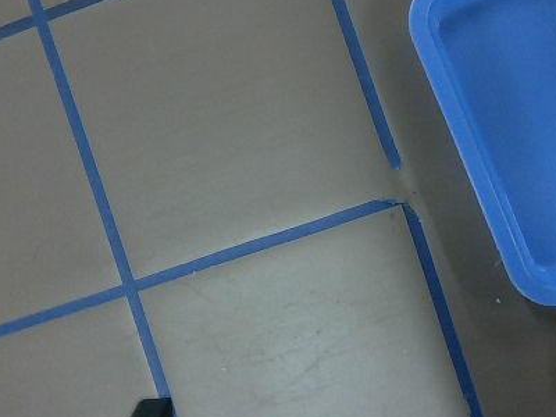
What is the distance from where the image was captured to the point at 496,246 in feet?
1.572

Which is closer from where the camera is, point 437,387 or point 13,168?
point 437,387

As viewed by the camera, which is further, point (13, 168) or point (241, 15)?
point (13, 168)

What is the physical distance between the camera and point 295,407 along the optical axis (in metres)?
0.541

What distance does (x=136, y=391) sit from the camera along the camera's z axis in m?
0.559

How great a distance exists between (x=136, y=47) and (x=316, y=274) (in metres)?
0.240

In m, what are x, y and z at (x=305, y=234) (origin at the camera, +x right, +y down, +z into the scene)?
(0.022, 0.021, 0.530)

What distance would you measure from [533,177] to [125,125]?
335 millimetres

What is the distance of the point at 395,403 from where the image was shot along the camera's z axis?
0.529 meters

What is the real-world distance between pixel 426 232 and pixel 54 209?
0.310 m

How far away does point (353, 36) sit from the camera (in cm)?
51.3

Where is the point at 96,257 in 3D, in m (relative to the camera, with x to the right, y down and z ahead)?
(-0.151, 0.041, 0.557)

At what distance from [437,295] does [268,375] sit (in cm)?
15.3

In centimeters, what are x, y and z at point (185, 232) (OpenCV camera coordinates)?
(-7.6, 2.0, 54.4)

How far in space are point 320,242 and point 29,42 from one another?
0.297m

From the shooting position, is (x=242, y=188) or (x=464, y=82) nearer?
(x=464, y=82)

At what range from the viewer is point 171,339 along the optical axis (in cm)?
55.2

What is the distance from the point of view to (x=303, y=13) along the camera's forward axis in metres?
0.518

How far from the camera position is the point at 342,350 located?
532mm

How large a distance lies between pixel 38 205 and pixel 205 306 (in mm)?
166

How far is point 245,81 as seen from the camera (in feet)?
1.735
